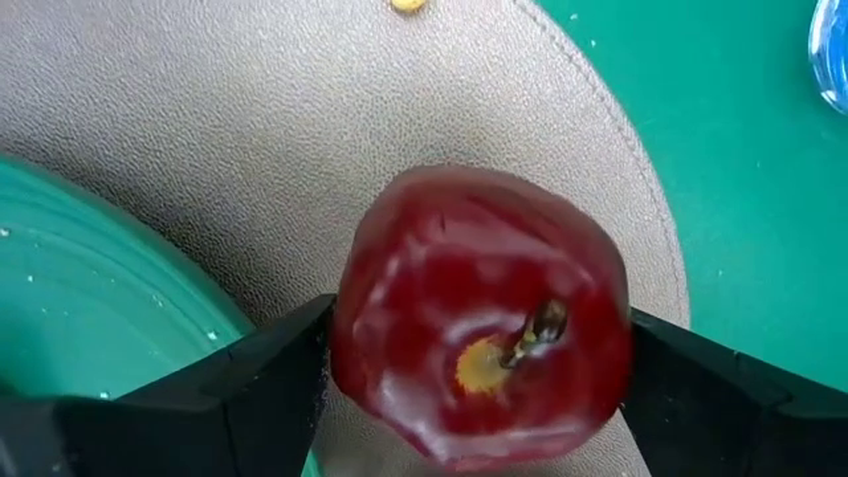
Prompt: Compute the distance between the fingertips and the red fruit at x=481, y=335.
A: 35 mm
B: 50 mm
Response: A

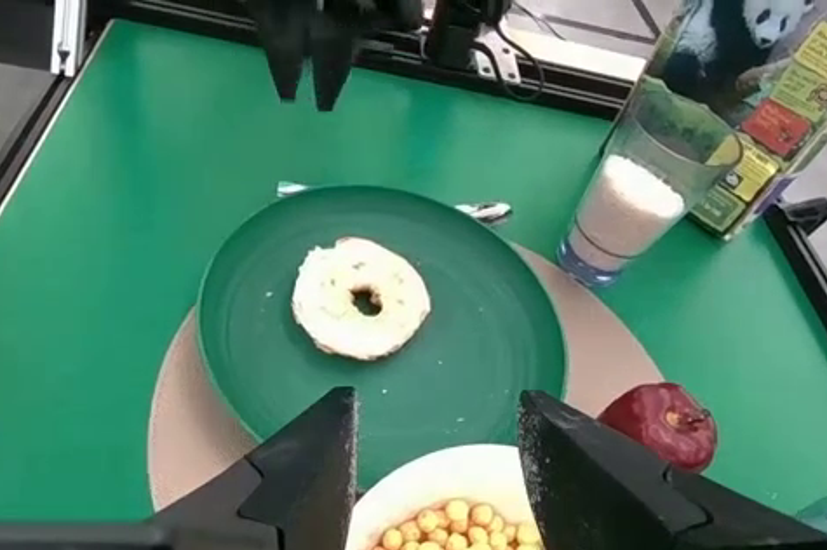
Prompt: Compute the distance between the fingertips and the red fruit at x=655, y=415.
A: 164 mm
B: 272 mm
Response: B

